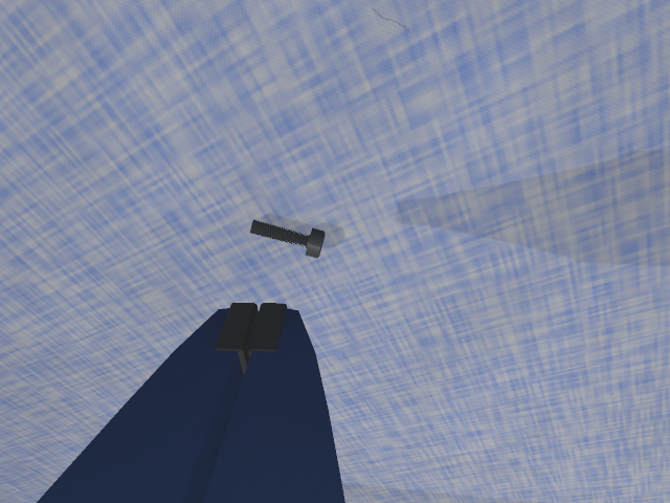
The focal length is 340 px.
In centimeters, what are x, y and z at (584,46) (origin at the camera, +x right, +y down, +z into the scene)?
(7.4, -6.1, 10.1)

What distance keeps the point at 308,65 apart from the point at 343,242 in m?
0.067

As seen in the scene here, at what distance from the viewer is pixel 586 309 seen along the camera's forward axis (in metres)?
0.152

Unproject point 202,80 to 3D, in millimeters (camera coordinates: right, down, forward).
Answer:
(-44, -57, 113)

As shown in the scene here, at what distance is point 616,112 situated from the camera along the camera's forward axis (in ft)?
0.359

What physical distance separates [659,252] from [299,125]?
0.149 m

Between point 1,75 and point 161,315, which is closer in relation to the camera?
point 1,75

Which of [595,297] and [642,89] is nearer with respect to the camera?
[642,89]

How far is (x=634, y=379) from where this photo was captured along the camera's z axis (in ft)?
0.571

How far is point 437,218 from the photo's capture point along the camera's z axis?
13.3cm

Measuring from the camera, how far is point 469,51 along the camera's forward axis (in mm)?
103

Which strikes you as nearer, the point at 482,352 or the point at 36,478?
the point at 482,352

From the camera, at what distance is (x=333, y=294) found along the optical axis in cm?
15.8

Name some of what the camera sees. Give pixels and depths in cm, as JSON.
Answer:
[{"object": "bolt", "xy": [285, 235], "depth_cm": 13.4}]

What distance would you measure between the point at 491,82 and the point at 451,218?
0.159ft

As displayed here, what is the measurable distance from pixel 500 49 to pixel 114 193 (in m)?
0.149

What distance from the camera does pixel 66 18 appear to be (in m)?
0.106

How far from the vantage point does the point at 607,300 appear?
5.85 inches
